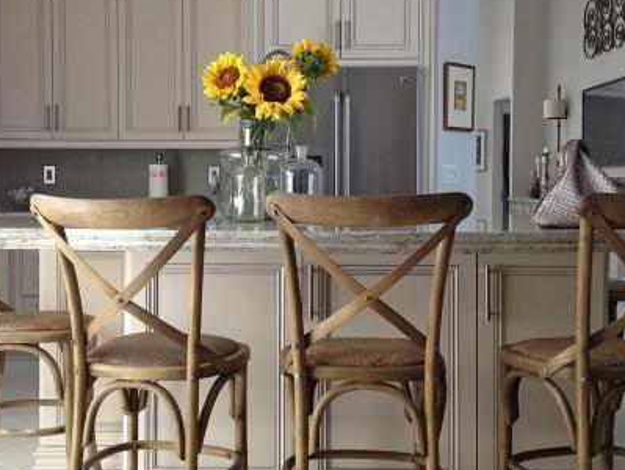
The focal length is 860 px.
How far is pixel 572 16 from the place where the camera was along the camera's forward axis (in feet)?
30.8

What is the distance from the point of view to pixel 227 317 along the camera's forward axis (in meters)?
2.46

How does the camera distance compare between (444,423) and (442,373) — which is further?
(444,423)

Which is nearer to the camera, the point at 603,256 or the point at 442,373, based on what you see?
the point at 442,373

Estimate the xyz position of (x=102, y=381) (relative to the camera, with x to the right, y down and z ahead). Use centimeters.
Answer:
(-66, 46, 268)

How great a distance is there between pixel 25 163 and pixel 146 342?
3.81 m

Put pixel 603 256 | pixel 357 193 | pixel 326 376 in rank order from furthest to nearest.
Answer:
pixel 357 193 > pixel 603 256 > pixel 326 376

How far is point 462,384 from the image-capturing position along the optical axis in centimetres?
247

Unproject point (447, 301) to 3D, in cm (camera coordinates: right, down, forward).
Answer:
(38, 19, 244)

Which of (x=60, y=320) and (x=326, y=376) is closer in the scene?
(x=326, y=376)

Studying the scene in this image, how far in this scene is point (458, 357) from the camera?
246 centimetres

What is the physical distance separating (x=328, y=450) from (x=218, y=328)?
0.46 metres

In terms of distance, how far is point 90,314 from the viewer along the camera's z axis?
9.35 feet

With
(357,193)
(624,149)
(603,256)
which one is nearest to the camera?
(603,256)

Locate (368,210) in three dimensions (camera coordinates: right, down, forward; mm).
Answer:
(118, -52, 1823)

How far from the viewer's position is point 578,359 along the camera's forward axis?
2.02 metres

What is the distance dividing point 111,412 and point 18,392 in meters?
1.55

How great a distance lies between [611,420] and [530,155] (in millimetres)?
8172

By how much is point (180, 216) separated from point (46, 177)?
13.2 ft

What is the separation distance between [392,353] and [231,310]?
61 centimetres

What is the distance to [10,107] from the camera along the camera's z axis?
5269 mm

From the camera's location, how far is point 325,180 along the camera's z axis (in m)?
5.11

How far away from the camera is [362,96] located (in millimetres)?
5115
